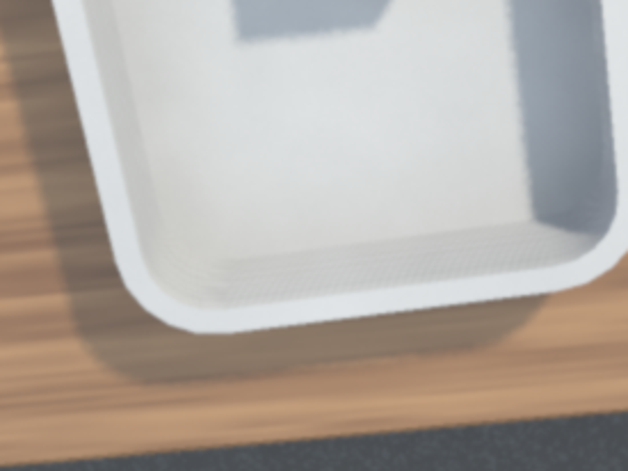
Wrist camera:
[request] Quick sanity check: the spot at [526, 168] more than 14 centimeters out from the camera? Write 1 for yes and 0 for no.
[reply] 1
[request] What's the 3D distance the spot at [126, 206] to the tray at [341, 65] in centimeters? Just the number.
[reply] 5.5
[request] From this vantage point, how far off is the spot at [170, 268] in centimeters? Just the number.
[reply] 33.8
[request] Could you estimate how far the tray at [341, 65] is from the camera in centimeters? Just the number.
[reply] 33.3
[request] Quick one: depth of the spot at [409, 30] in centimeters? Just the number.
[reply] 32.9
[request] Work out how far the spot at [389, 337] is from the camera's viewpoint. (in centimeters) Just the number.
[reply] 36.1
